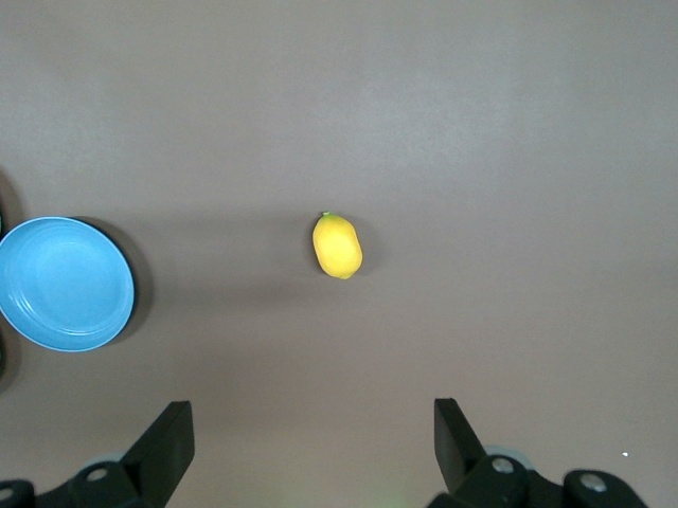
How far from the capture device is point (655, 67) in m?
0.531

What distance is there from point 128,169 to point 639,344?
2.584 feet

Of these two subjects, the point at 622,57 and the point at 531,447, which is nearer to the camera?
the point at 622,57

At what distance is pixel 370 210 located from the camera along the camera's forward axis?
1.880 feet

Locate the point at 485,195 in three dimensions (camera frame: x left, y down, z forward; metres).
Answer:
(-0.200, -0.084, 0.567)

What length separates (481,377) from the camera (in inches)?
24.65

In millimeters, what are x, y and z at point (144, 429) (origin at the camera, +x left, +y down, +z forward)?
(314, 277, 648)

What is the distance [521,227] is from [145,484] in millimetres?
567

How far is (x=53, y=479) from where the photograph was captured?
66.9 centimetres

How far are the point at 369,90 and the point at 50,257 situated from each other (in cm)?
50.5

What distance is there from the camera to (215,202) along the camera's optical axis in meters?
0.572

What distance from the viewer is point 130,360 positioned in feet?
2.044

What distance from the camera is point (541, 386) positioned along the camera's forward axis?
62.9 cm

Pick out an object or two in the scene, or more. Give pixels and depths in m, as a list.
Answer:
- blue plate (66,283): 0.588 m

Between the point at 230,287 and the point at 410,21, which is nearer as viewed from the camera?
the point at 410,21

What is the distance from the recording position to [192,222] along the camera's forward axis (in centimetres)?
57.8

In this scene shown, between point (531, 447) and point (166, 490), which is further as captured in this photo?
point (531, 447)

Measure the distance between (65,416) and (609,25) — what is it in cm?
96.5
